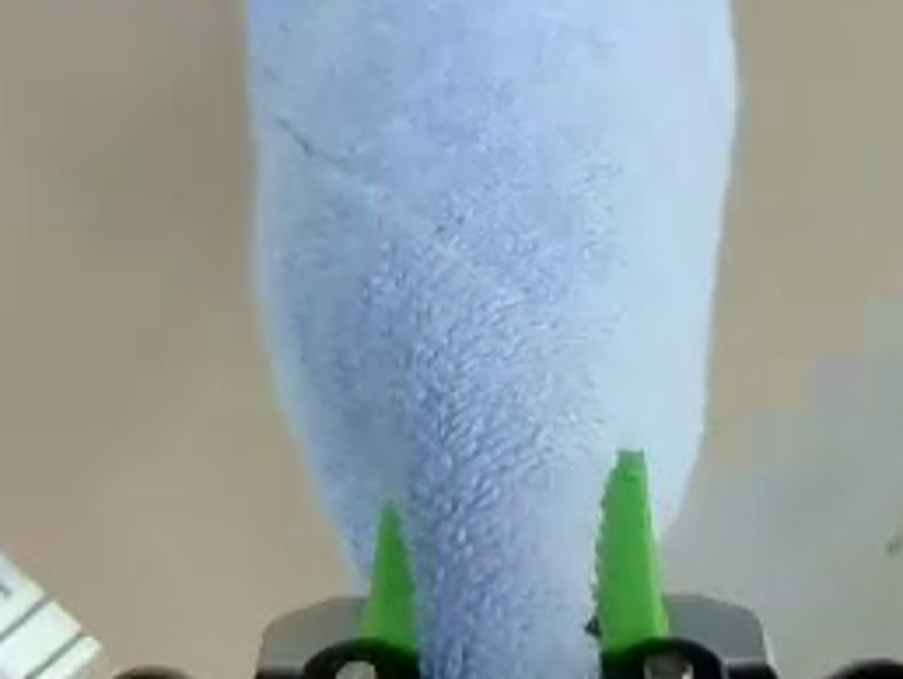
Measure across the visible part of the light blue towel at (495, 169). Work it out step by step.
Real size ~ 6.2 cm
Opposite edges: (262, 179), (727, 161)
Size in the image = sqrt((727 - 262)**2 + (179 - 161)**2) = 465 px
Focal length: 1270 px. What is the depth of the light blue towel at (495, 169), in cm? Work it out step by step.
Distance = focal length * real size / size in the image = 1270 * 6.2 / 465 = 16.9 cm
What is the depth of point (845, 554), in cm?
172.5
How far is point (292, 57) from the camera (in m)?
0.17
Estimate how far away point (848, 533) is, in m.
1.72
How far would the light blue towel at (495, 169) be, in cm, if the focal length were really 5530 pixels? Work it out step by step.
Distance = focal length * real size / size in the image = 5530 * 6.2 / 465 = 73.7 cm
